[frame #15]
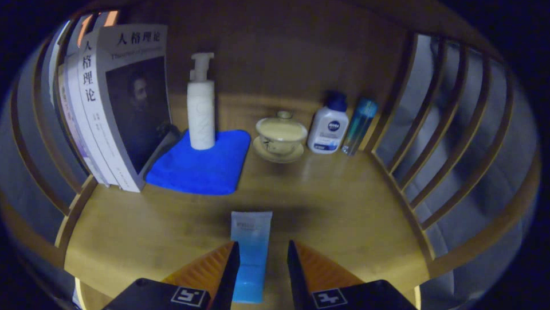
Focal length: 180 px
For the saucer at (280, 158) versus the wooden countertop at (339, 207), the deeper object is the saucer.
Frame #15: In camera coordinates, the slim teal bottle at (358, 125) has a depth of 0.30 m.
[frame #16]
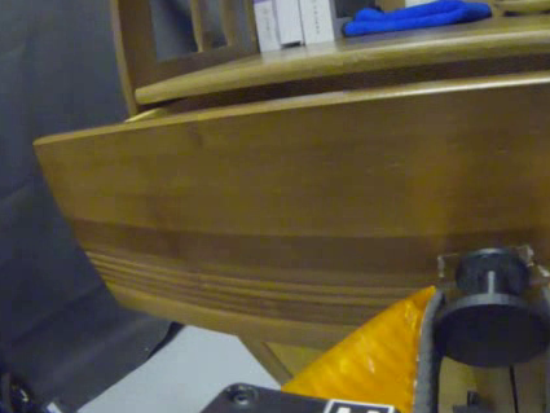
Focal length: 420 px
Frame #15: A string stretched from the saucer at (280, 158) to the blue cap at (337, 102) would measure 0.13 m.
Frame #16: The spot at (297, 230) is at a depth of 0.18 m.
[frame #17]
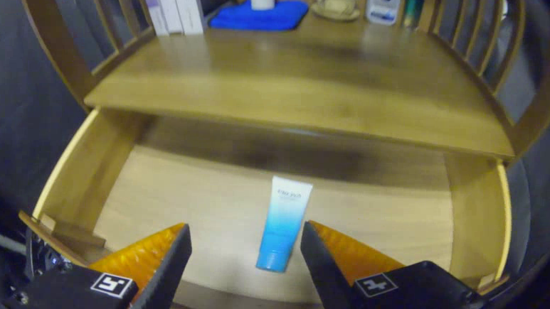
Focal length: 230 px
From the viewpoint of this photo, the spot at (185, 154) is 0.31 m away.
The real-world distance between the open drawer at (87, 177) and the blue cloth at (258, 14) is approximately 0.37 m.
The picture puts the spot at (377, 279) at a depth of 0.07 m.
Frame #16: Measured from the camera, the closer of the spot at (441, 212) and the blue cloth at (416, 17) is the spot at (441, 212).
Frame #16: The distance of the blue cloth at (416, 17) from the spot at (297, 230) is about 0.32 m.
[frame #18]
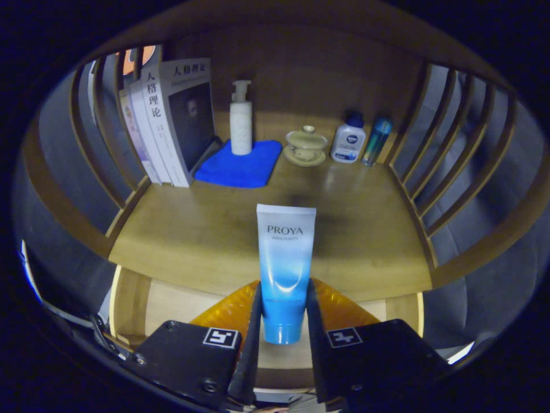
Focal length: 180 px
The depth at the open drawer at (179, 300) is 0.26 m.
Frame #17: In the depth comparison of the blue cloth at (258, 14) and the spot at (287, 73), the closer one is the spot at (287, 73).
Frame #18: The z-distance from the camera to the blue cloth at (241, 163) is 0.31 m.
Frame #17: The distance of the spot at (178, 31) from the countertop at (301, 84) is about 0.25 m.
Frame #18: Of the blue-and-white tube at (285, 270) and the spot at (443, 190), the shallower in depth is the blue-and-white tube at (285, 270).
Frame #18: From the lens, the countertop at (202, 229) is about 0.24 m away.
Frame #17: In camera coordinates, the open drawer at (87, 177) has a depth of 0.22 m.
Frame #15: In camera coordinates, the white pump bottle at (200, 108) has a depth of 0.22 m.
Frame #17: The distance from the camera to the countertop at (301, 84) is 0.21 m.
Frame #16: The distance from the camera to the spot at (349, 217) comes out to 0.16 m.
